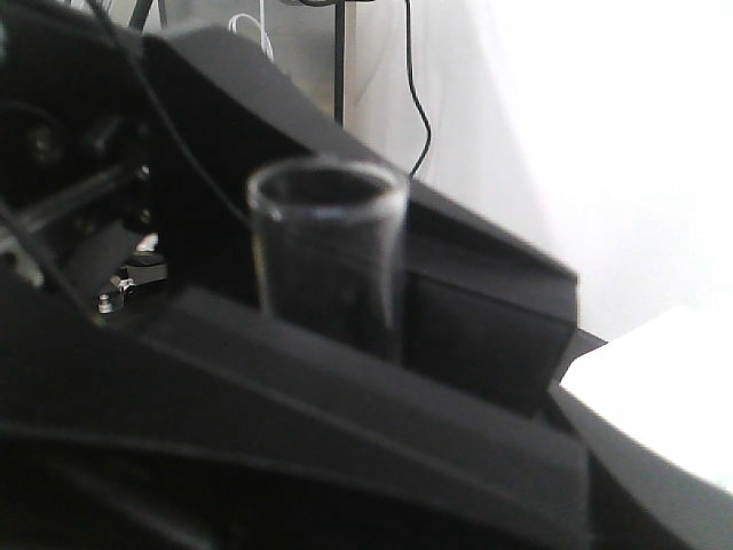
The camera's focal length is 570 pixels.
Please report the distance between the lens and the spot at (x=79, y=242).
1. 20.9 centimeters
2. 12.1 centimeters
2. 12.1 centimeters

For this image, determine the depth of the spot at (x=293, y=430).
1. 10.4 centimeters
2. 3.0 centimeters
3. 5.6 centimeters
3. 5.6 centimeters

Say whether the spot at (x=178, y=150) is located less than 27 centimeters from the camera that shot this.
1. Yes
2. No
1. Yes

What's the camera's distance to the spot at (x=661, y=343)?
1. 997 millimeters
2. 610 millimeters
2. 610 millimeters

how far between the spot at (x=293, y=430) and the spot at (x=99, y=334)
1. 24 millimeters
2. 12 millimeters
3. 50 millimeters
1. 24 millimeters

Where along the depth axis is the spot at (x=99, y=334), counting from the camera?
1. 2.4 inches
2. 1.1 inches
1. 2.4 inches

